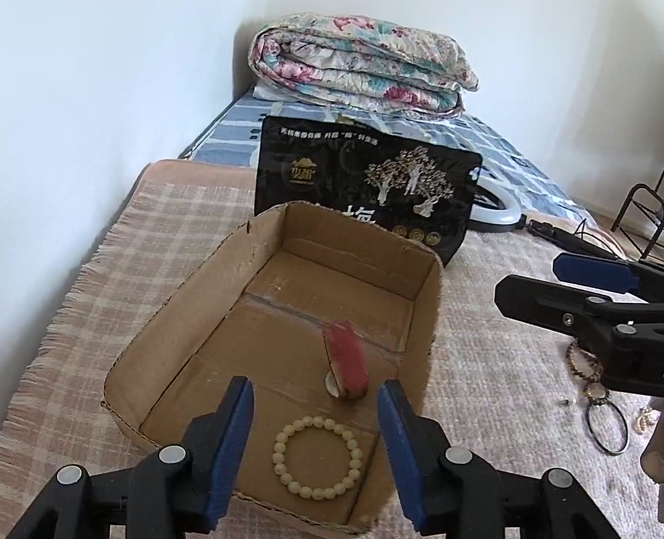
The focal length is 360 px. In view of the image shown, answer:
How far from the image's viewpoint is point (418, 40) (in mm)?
925

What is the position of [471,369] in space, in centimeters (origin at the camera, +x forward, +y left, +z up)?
(30.5, -13.1, -9.1)

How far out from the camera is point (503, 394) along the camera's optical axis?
11.22 inches

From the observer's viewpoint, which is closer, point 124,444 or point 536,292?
point 536,292

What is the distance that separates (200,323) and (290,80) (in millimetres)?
956

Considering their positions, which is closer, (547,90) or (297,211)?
(297,211)

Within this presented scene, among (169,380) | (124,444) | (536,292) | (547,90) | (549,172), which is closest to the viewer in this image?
(536,292)

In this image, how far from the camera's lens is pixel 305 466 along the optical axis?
20.6 centimetres

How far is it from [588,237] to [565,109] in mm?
1410

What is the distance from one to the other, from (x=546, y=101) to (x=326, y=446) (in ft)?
6.493

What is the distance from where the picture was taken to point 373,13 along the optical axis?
1245 mm

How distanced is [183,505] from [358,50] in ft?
3.810

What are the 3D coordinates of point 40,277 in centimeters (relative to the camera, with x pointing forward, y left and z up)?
(25.8, 27.9, -0.2)

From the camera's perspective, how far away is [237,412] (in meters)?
0.092

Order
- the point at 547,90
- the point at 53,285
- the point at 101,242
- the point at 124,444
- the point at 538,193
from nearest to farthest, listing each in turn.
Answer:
the point at 124,444, the point at 53,285, the point at 101,242, the point at 538,193, the point at 547,90

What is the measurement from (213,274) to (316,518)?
194mm

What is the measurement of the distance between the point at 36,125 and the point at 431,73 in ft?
3.606

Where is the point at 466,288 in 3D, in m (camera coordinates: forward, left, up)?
(0.396, -0.158, -0.021)

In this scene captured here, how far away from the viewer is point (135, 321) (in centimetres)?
28.1

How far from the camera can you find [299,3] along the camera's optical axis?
1.201m

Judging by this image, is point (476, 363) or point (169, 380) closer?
point (169, 380)

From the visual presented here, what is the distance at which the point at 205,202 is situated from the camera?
44.9 centimetres

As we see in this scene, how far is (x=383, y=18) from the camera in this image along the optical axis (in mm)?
1263
